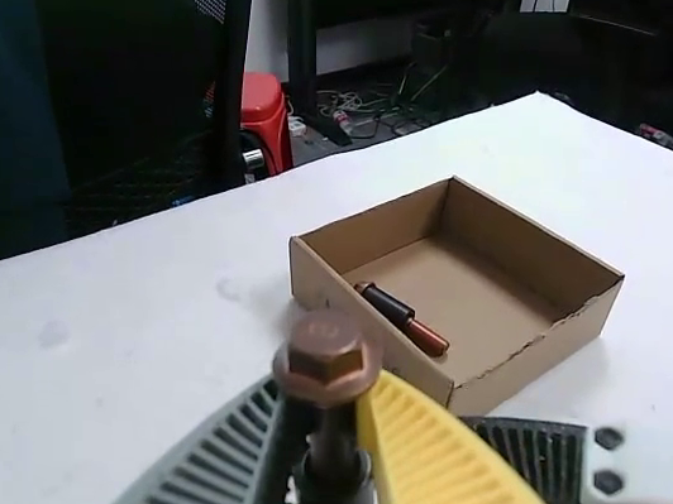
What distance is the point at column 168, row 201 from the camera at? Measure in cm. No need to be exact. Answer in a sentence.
The estimated depth of the point at column 168, row 201 from the camera is 79 cm.
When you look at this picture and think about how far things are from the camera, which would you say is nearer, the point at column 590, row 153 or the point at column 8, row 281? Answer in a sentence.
Of the point at column 590, row 153 and the point at column 8, row 281, nearest the camera position is the point at column 8, row 281.
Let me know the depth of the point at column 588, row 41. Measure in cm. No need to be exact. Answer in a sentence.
From the lens, the point at column 588, row 41 is about 168 cm away.
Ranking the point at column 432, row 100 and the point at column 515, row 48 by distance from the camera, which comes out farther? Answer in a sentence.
Measured from the camera, the farther of the point at column 432, row 100 and the point at column 515, row 48 is the point at column 432, row 100.
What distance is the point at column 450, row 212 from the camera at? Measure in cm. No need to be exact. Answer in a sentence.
Measured from the camera, the point at column 450, row 212 is 45 cm away.
